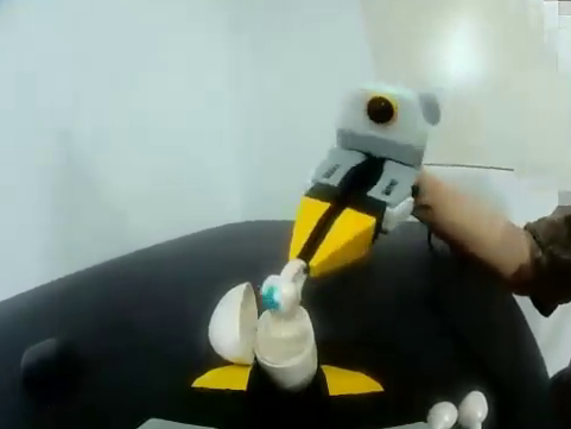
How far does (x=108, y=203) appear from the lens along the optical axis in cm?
48.6

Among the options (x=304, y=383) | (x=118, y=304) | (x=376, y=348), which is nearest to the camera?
(x=304, y=383)

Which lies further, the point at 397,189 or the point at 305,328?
the point at 397,189

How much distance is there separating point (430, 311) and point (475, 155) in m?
0.55

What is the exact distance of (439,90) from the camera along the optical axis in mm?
520

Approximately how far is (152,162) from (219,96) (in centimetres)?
34.4

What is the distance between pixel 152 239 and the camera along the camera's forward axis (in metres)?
0.59

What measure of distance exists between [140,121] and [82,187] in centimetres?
22.9

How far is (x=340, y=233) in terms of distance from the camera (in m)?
0.14

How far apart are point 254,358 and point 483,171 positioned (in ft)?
2.24

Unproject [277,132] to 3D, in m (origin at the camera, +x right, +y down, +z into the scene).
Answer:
(-0.027, -0.262, 0.773)

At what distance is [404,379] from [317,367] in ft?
0.18

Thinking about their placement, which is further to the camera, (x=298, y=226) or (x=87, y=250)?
(x=87, y=250)

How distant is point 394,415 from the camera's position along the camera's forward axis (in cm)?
5.3

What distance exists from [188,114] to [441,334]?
777 millimetres

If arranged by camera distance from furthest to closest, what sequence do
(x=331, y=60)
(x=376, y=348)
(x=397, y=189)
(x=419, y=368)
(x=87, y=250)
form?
1. (x=331, y=60)
2. (x=87, y=250)
3. (x=397, y=189)
4. (x=376, y=348)
5. (x=419, y=368)

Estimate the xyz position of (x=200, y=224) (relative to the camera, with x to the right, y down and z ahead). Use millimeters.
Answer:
(-255, 24, 722)

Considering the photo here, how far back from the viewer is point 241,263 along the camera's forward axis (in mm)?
361

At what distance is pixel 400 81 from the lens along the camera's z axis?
22.43 inches

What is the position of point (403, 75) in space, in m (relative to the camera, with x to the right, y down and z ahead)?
(0.315, -0.395, 0.562)

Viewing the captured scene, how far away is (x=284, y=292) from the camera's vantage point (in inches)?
3.94

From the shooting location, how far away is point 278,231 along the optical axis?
23.55 inches

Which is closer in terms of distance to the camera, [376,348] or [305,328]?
[305,328]
